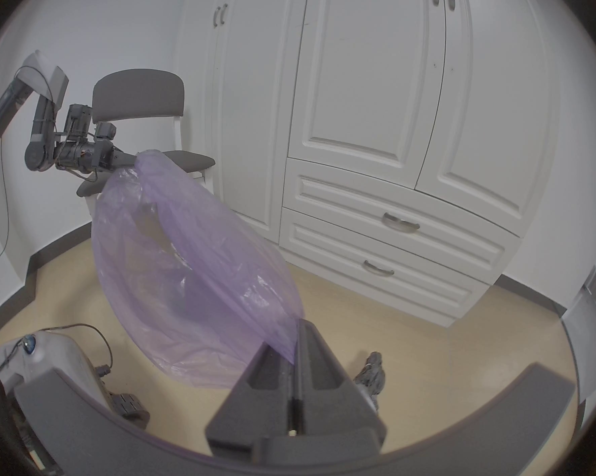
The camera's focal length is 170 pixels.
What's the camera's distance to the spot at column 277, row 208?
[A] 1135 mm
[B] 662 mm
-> [B] 662 mm
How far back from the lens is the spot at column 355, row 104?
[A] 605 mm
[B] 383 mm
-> [B] 383 mm
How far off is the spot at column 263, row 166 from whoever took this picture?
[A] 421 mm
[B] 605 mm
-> [B] 605 mm
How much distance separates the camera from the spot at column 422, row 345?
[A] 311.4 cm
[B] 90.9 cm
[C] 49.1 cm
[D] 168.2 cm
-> [C] 49.1 cm
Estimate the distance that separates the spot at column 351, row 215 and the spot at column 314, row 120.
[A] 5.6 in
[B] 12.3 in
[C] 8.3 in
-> [B] 12.3 in
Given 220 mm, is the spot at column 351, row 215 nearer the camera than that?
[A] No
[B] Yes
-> [A] No
